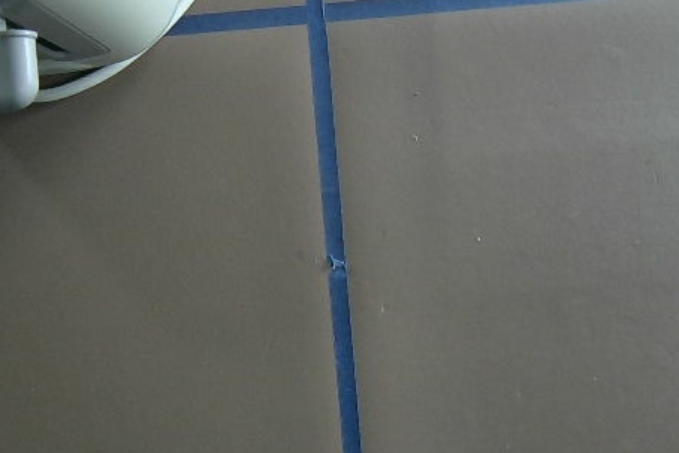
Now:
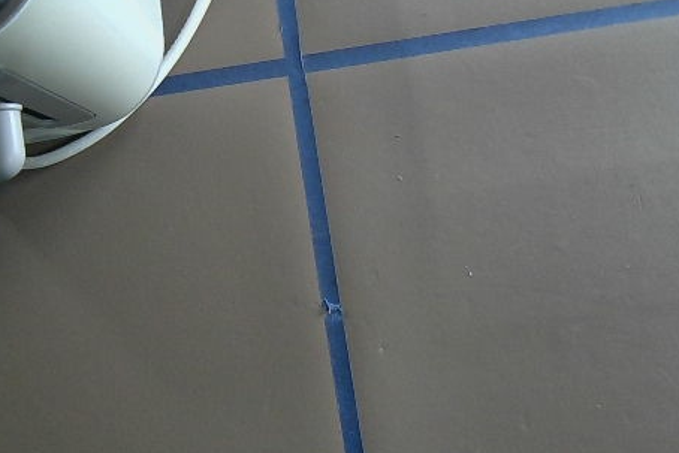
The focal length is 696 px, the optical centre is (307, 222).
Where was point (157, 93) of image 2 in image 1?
[172, 33]
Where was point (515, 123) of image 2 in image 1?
[536, 89]
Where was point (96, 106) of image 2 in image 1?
[110, 41]
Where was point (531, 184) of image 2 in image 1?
[547, 153]
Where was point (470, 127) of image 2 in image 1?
[490, 90]
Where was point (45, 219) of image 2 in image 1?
[51, 154]
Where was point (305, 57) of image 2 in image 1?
[327, 6]
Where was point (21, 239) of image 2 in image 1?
[25, 174]
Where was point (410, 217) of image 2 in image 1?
[422, 178]
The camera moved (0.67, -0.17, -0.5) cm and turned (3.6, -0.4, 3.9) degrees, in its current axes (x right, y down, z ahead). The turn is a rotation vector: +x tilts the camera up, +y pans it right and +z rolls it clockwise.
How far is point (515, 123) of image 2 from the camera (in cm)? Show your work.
Same point in image 1: (536, 89)
Lens distortion: small
With the camera's turn undone = (536, 89) rotated by (-3.6, 0.4, -3.9) degrees = (531, 118)
Parallax in x = 531 - 515 = 16 px
Pixels from centre = 531 - 307 = 224 px
Depth = (focal length * move right - pixels from centre * move ahead) / parallax = (696 * 0.67 - 224 * (-0.5)) / 16 = (466.32 - (-112)) / 16 = 578.32 / 16 = 36.1 cm
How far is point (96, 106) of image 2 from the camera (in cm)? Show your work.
Same point in image 1: (110, 41)
Lens distortion: small
With the camera's turn undone = (110, 41) rotated by (-3.6, 0.4, -3.9) degrees = (108, 101)
Parallax in x = 108 - 96 = 12 px
Pixels from centre = 108 - 307 = -199 px
Depth = (focal length * move right - pixels from centre * move ahead) / parallax = (696 * 0.67 - (-199) * (-0.5)) / 12 = (466.32 - 99.5) / 12 = 366.82 / 12 = 30.6 cm
